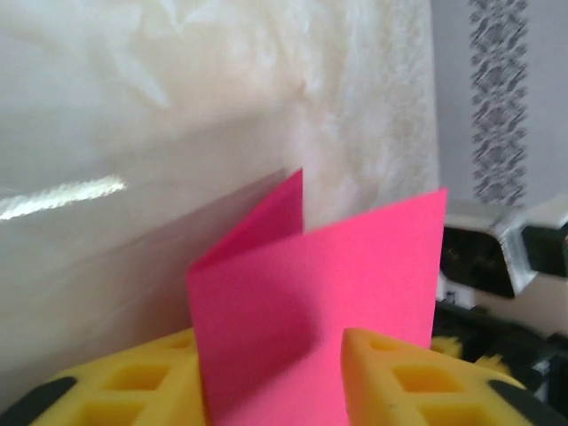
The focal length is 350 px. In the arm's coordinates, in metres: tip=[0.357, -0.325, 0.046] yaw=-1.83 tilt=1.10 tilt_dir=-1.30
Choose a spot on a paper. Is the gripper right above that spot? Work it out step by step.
Paper: at (272, 306)
Where the gripper would land: (281, 343)
Error right in the image ~ -0.011 m
Error up in the image ~ 0.013 m
Image right, in the arm's axes = (cos(yaw), sin(yaw)) = (cos(-1.83), sin(-1.83)) = (-0.256, -0.967)
Image up, in the arm's axes = (-sin(yaw), cos(yaw)) = (0.967, -0.256)
Move = error right * image right + error up * image up = -0.011 * (-0.256, -0.967) + 0.013 * (0.967, -0.256) = (0.015, 0.007) m
New position = tip + move = (0.357, -0.325) + (0.015, 0.007) = (0.372, -0.318) m
Length of the move = sqrt(0.015**2 + 0.007**2) = 0.017 m
Lined up (within 0.02 m)? 0.017 < 0.02, so yes
